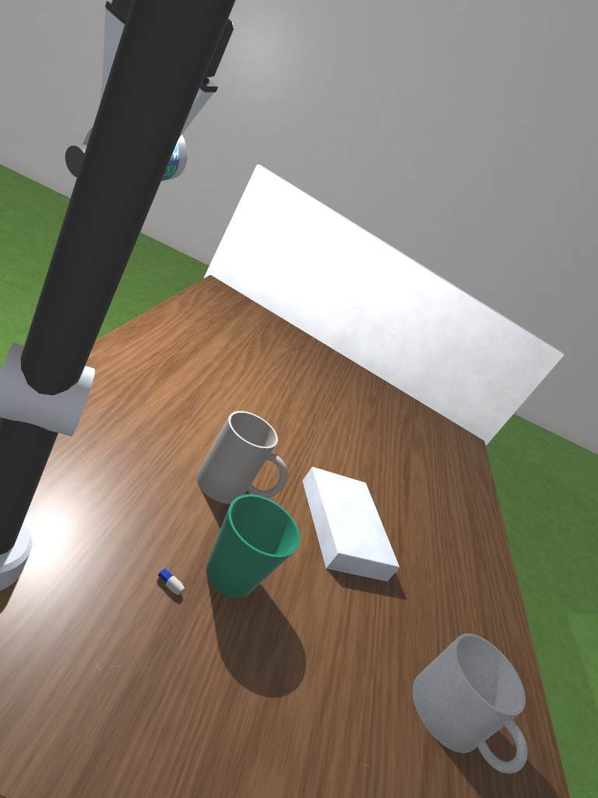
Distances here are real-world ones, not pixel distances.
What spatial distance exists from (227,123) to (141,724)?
3109 mm

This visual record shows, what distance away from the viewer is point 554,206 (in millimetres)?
3358

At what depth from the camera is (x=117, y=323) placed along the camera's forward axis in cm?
229.2

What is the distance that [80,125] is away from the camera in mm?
2952

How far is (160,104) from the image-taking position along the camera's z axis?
0.853ft

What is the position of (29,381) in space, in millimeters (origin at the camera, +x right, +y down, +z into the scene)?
(-179, -12, 369)

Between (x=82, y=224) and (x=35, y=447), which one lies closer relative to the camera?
(x=82, y=224)

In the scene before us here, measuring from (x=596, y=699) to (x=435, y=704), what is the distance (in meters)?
1.735

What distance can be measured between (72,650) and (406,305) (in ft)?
3.318

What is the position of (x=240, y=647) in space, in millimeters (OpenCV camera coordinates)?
(-58, 245, 547)

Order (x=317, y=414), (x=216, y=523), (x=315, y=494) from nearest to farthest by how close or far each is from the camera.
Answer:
1. (x=216, y=523)
2. (x=315, y=494)
3. (x=317, y=414)

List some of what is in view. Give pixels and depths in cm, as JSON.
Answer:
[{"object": "cup", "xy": [243, 560], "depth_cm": 55.2}, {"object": "mug", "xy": [464, 707], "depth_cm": 55.4}]

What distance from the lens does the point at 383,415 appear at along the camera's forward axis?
1.177 metres

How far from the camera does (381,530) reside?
0.774 m

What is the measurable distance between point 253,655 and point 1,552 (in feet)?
0.831

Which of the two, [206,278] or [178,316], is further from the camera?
[206,278]

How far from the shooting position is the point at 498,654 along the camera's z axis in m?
0.616

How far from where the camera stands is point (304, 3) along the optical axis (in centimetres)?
274.1
